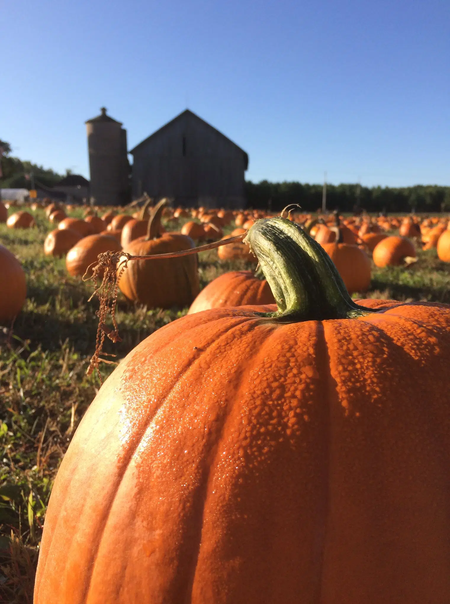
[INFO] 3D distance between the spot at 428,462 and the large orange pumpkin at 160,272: 4.4 ft
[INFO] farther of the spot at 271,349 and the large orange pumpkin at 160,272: the large orange pumpkin at 160,272
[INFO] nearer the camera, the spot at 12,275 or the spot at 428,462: the spot at 428,462
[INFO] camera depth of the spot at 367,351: 6.8 ft
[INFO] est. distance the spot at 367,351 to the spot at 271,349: 0.9 ft
